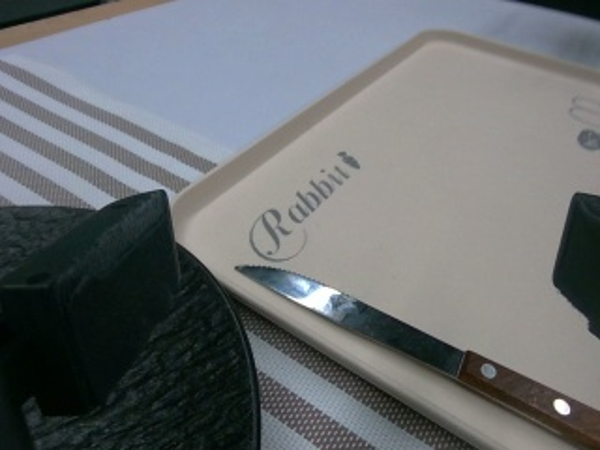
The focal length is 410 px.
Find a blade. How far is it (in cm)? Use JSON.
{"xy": [321, 299], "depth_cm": 18.4}
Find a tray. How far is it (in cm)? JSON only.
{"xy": [400, 195], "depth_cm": 24.4}
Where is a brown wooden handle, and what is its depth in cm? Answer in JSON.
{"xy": [589, 428], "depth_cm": 14.7}
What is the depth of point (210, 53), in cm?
37.8
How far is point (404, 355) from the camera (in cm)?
16.8
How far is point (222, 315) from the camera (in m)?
0.153
